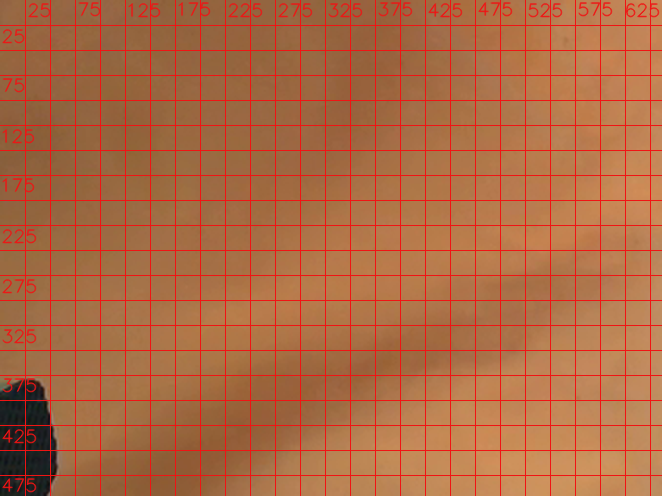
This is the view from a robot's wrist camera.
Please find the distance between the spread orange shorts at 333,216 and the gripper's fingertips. around 11.8 centimetres
